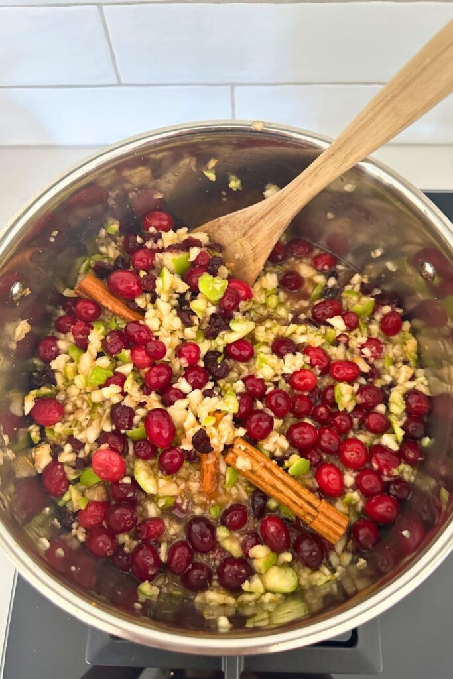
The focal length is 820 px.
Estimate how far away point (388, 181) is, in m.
0.427
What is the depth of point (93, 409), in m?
0.451
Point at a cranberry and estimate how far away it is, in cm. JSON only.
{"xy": [160, 428], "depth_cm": 42.8}
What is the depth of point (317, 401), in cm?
46.2
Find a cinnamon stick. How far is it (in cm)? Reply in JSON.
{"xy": [287, 491], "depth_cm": 42.3}
